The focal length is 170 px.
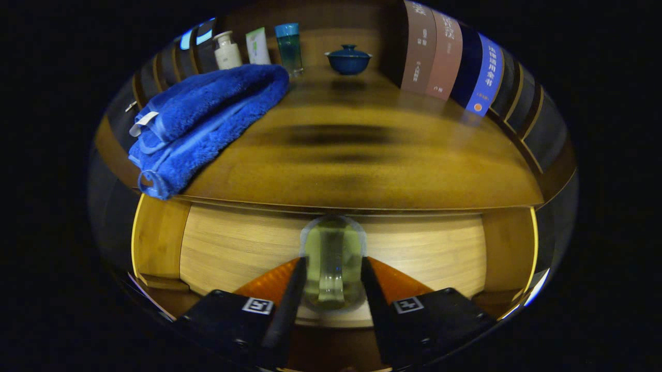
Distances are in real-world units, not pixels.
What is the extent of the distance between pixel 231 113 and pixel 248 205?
9.8 cm

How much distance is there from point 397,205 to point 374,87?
0.194 meters

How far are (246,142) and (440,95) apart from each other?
250mm

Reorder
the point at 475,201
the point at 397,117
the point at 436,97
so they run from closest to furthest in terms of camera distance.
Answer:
1. the point at 475,201
2. the point at 397,117
3. the point at 436,97

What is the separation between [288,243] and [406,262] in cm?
14.0

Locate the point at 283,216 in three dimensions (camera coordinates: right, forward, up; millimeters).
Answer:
(-64, 198, -33)

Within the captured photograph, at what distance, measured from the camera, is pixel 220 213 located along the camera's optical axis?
20.3 centimetres

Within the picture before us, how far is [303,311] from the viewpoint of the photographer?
0.149 meters

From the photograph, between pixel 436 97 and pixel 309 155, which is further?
pixel 436 97

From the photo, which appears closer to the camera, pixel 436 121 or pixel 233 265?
pixel 436 121

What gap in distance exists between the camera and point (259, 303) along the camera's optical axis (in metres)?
0.060

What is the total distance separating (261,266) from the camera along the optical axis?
17.2 centimetres

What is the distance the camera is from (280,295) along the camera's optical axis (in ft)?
0.248

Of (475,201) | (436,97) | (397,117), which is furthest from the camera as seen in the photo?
(436,97)

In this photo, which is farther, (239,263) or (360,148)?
(239,263)

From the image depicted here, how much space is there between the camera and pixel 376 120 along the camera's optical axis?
13.6cm

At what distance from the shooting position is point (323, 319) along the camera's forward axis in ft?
0.474

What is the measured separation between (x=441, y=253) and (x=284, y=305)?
0.626 ft

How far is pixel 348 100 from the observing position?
15.6 cm

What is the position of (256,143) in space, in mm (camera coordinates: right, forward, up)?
(-64, 122, 46)

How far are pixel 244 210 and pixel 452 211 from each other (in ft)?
0.752

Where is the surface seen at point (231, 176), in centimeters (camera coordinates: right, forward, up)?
(-7.4, 10.5, 1.4)

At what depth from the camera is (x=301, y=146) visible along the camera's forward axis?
11.7 centimetres
